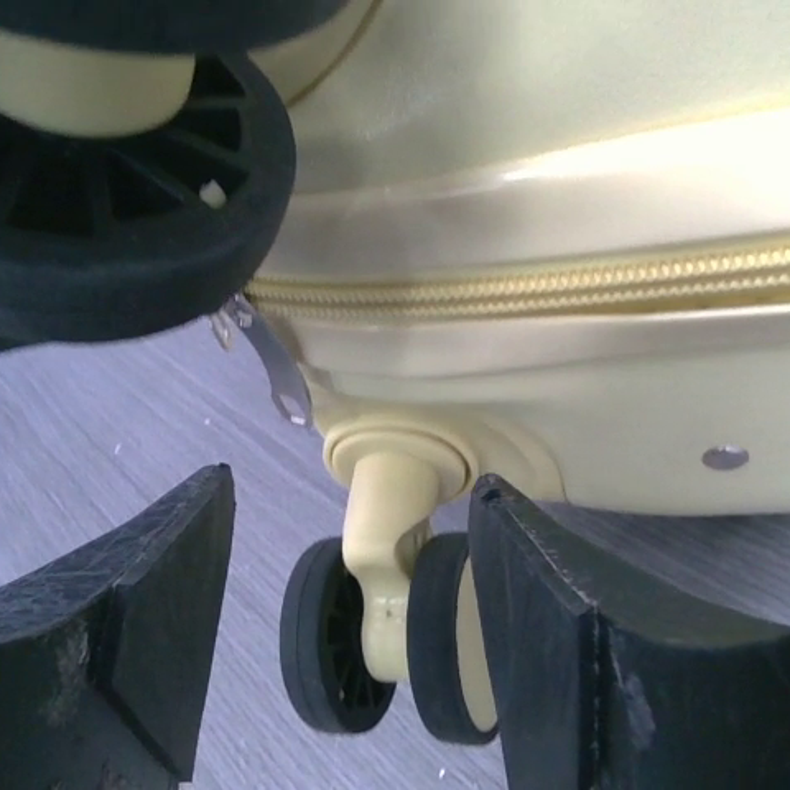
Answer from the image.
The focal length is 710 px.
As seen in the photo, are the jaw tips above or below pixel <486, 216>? below
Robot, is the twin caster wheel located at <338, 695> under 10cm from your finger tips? yes
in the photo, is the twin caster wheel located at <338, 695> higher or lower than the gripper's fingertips lower
